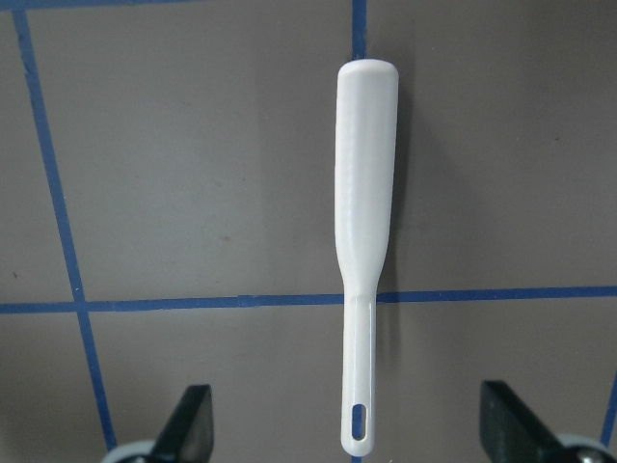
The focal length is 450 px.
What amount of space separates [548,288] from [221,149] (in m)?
0.30

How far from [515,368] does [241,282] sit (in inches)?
10.27

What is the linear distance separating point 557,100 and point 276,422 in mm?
367

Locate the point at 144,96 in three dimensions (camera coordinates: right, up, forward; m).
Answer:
(-0.126, 0.097, 0.330)

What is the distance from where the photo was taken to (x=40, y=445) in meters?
0.44

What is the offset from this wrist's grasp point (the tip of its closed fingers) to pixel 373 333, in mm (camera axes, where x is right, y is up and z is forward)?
(33, -16, 165)

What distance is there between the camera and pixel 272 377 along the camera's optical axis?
0.41 metres

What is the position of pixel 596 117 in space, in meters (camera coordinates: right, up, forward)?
(0.213, 0.084, 0.335)

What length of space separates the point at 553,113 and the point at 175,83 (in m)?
0.28

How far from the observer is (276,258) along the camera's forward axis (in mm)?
372

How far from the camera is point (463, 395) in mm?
416

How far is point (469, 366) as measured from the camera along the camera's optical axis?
1.333ft

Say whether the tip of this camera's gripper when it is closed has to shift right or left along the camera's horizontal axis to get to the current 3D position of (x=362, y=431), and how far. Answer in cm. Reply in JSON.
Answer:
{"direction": "right", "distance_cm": 2.5}

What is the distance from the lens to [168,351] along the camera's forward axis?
40.2cm

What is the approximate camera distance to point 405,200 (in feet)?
1.17

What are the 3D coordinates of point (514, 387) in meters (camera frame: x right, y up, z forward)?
(0.186, -0.148, 0.414)

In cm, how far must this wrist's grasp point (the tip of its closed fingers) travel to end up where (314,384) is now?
26.6

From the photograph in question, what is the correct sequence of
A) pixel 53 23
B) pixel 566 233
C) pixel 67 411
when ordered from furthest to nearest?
pixel 67 411 > pixel 566 233 > pixel 53 23

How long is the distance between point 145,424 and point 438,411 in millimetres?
281

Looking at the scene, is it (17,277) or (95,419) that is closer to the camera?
(17,277)

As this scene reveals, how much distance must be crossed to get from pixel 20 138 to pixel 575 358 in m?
0.50

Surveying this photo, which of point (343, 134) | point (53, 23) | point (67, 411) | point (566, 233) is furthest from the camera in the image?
point (67, 411)

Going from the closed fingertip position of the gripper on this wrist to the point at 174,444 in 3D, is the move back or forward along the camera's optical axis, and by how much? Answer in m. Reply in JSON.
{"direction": "back", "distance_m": 0.050}

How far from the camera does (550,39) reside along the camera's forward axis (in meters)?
0.32

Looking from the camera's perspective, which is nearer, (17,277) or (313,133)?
(313,133)

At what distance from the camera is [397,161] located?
34.6 cm
